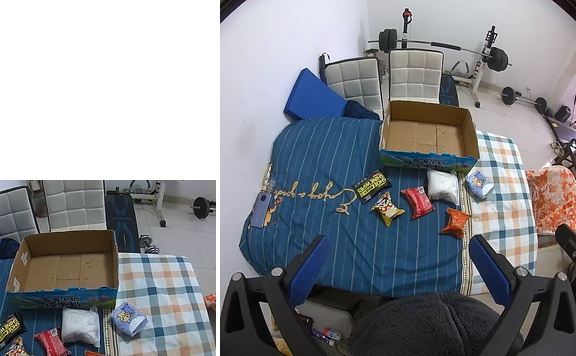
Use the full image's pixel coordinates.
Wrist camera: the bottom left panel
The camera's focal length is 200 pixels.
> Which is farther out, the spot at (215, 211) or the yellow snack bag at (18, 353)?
The spot at (215, 211).
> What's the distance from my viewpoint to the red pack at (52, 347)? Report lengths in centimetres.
49.8 centimetres.
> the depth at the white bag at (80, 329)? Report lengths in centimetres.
51.4 centimetres.
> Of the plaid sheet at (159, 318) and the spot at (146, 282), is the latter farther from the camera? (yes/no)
Yes.
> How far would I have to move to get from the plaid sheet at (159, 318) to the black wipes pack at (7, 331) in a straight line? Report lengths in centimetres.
48.3 centimetres.
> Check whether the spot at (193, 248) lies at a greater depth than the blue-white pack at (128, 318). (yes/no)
Yes.
